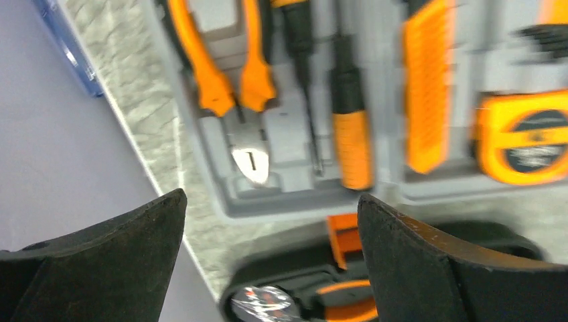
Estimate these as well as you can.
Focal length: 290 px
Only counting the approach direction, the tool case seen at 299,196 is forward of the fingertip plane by 0.04 m.
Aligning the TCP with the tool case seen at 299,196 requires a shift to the right.
